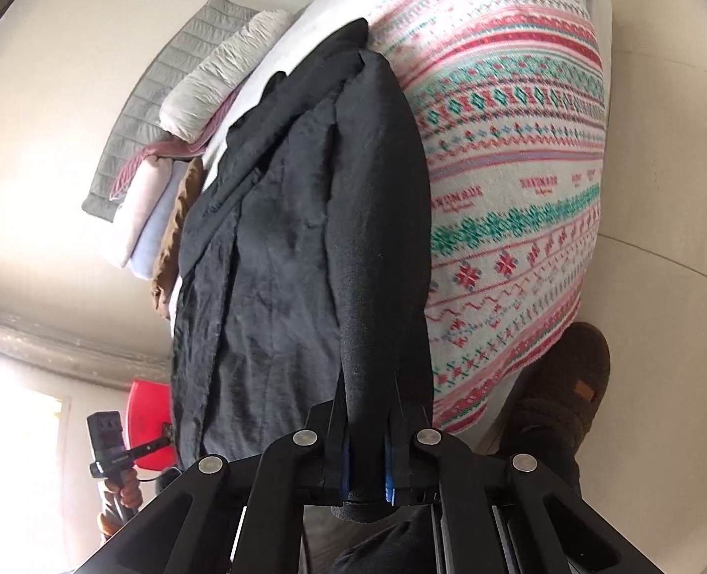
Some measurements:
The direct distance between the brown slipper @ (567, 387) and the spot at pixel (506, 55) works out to 16 inches.
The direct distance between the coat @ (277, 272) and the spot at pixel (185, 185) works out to 33 inches.
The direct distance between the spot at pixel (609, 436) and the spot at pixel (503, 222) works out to 17 inches.
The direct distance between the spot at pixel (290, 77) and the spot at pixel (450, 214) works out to 17 inches.
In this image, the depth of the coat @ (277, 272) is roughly 10 inches.
